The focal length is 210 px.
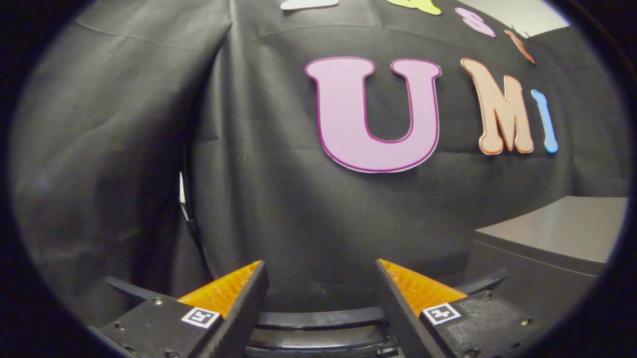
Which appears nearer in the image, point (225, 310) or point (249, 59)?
point (225, 310)

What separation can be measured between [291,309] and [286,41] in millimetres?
626

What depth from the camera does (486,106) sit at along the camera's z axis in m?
0.328

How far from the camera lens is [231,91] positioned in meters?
0.356

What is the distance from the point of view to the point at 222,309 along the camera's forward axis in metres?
0.075

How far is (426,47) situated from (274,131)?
0.389m

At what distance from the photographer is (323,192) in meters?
0.355

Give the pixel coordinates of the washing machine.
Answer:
(320, 334)

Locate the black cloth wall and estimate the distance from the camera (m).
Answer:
(269, 183), 0.357 m

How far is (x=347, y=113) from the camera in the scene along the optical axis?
0.346m

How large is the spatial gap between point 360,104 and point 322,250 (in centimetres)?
30.0

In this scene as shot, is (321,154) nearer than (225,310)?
No

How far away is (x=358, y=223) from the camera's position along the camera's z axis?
35.3 cm

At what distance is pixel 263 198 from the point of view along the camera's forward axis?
358mm

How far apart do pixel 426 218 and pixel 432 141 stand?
0.162m

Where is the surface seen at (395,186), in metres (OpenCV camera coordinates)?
(0.132, 0.015, 0.350)

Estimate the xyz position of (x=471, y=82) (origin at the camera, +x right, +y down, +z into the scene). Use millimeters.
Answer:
(334, -247, 332)

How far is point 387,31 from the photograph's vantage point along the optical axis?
0.332 meters
